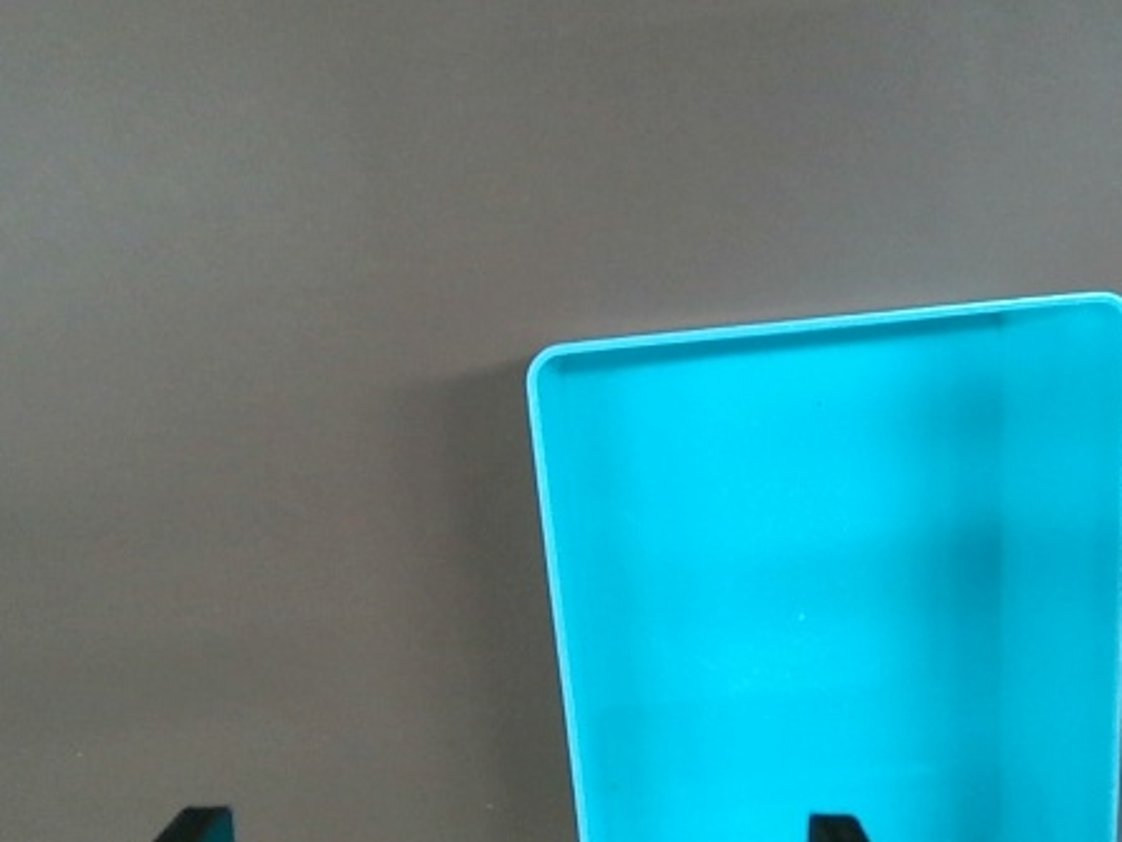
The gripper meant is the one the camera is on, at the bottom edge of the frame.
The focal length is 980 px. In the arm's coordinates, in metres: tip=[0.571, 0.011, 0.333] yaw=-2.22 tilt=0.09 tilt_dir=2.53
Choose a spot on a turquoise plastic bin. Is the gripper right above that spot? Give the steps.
Turquoise plastic bin: pixel (835, 533)
Going straight down, the gripper lands at: (558, 510)
Error right in the image ≈ 0.140 m
Error up in the image ≈ -0.039 m
Image right, in the arm's axes = (cos(yaw), sin(yaw)) = (cos(-2.22), sin(-2.22)) = (-0.605, -0.797)
Image up, in the arm's axes = (-sin(yaw), cos(yaw)) = (0.797, -0.605)
Move = error right × image right + error up × image up = 0.140 × (-0.605, -0.797) + (-0.039) × (0.797, -0.605) = (-0.116, -0.088) m
Target = tip + move = (0.571, 0.011) + (-0.116, -0.088) = (0.455, -0.077) m
Length of the move = √((-0.116)² + (-0.088)²) = 0.146 m
Lined up (within 0.02 m)? 0.146 ≥ 0.02, so no
